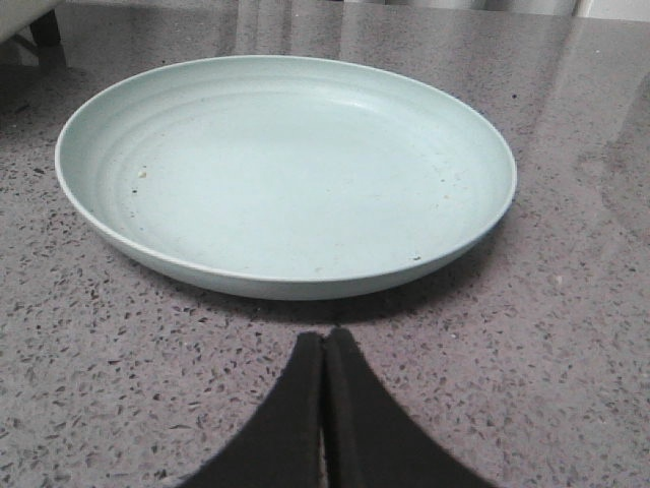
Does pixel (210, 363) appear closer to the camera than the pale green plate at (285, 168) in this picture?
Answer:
Yes.
